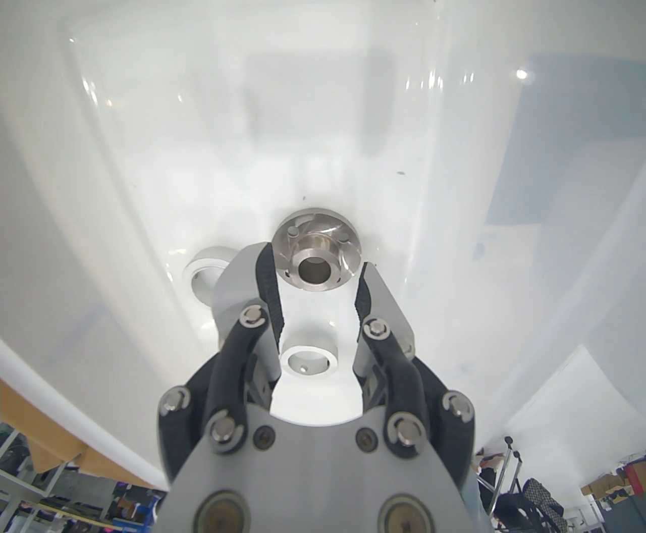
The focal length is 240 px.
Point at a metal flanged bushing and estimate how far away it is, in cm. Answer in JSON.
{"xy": [317, 249], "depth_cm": 12.6}
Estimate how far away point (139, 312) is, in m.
0.201
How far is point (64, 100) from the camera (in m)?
0.112
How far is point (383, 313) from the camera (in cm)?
9.8
